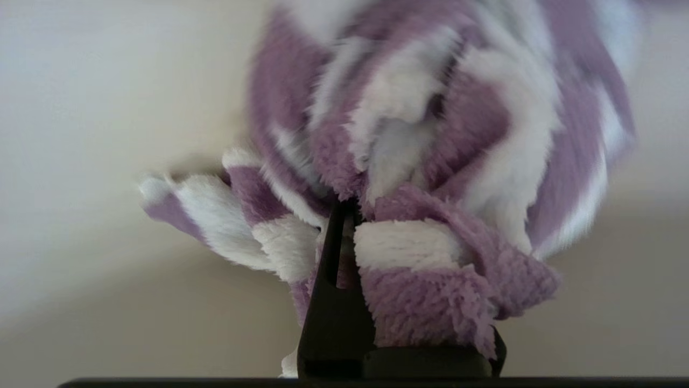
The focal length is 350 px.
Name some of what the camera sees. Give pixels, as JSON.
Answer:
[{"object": "purple-and-white striped towel", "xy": [430, 162]}]

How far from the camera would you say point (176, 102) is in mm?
155

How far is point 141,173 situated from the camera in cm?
17.1

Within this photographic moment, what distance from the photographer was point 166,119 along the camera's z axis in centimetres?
15.9

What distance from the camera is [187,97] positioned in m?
0.154

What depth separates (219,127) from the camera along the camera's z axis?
0.160 m

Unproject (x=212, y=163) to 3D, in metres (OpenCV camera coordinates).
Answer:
(-0.064, -0.017, 0.167)

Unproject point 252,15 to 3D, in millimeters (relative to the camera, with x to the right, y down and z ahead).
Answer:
(-37, -73, 138)

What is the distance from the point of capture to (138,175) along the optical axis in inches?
6.75

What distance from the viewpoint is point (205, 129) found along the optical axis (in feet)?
0.527

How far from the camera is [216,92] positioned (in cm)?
15.2
